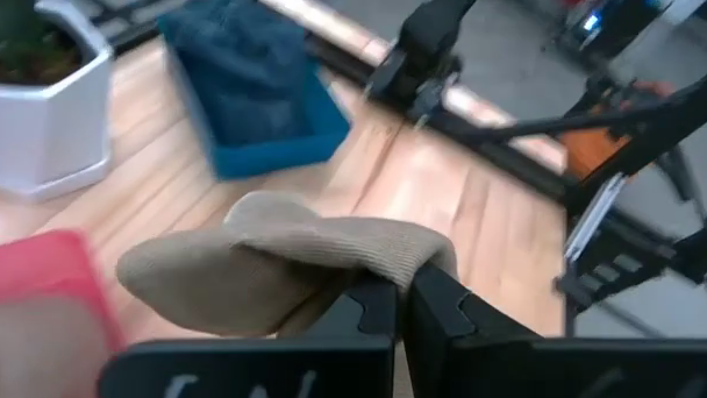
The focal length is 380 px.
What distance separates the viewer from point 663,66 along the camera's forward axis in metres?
3.742

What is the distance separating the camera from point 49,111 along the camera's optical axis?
30.6 cm

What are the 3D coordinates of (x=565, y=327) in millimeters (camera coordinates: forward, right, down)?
(517, 298, 181)

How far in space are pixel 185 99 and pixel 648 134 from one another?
0.654 meters

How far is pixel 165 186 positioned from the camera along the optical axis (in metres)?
0.438

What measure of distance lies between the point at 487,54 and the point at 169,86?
307.1 cm

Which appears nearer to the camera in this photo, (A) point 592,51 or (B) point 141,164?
(B) point 141,164

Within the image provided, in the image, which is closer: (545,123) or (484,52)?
(545,123)

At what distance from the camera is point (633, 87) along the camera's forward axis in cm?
213.1

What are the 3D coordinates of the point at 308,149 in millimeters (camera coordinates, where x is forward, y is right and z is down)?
(492, -58, -64)

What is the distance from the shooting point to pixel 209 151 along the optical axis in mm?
440

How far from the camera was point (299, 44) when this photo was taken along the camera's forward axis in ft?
1.686

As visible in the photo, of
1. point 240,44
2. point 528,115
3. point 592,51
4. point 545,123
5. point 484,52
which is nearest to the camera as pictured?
point 240,44

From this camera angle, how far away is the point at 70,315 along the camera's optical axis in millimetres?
305

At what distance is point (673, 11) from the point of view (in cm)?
324.4

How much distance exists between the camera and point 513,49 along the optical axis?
130.53 inches

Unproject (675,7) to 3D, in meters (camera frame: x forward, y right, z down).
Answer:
(3.228, 2.832, -1.686)

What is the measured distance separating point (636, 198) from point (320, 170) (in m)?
2.756

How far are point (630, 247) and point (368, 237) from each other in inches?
30.21

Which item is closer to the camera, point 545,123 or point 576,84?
point 545,123

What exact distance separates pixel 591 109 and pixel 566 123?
2038 mm

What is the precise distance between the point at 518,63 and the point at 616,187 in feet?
9.726

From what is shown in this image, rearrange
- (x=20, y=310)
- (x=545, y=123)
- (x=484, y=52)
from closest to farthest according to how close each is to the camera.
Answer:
(x=20, y=310)
(x=545, y=123)
(x=484, y=52)
